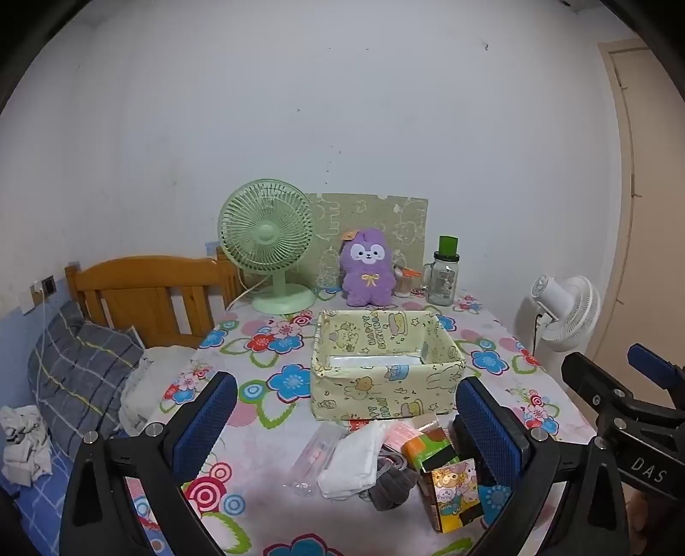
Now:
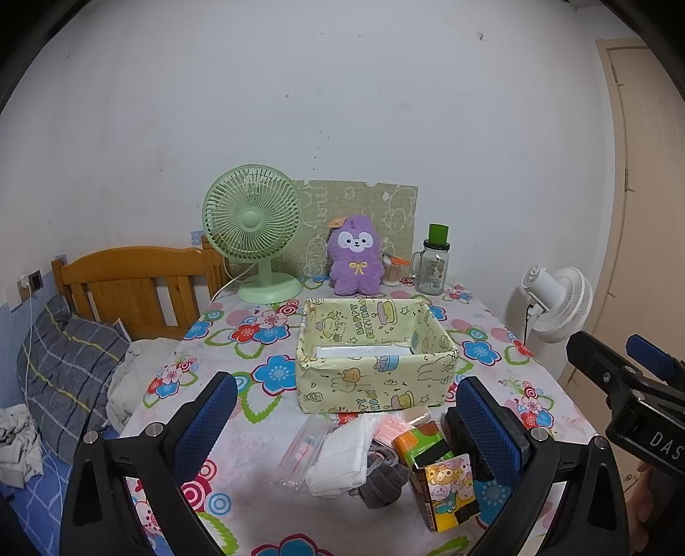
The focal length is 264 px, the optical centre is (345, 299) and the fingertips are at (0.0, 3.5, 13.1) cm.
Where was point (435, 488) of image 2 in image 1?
[441, 491]
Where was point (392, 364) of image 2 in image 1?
[403, 373]
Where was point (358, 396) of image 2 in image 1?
[370, 403]
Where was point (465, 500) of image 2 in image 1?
[469, 503]
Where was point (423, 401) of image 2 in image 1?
[432, 409]
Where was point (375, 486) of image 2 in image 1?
[383, 488]
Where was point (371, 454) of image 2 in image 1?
[381, 459]
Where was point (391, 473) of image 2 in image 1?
[400, 476]
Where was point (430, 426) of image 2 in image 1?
[438, 432]
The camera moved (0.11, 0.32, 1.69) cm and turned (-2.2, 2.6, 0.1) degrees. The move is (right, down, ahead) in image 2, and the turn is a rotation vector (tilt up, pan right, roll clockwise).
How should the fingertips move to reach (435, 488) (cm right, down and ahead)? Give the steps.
Match in image 1: (441, 491)
Lens distortion: too large to triangulate
Depth by eye ~ 18.8 cm
Right of the camera ~ 8.4 cm
Down from the camera ~ 17.6 cm
From the fingertips = (right, down, depth) - fingertips = (8.4, 17.6, 18.8) - (0.0, 3.5, 13.1) = (8.4, 14.1, 5.7) cm
Would closing now pinch that exact spot? no
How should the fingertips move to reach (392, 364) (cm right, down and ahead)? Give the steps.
Match in image 1: (403, 373)
Lens distortion: small
Corrected for the turn = (403, 373) rotated by (2.2, -2.6, -0.1) degrees = (390, 361)
Parallax in y = 361 - 364 = -3 px, too small to triangulate
Depth by eye ~ 28.8 cm
Right of the camera ~ 5.4 cm
Down from the camera ~ 7.3 cm
From the fingertips = (right, down, depth) - fingertips = (5.4, 7.3, 28.8) - (0.0, 3.5, 13.1) = (5.4, 3.8, 15.7) cm
Would closing now pinch that exact spot? no
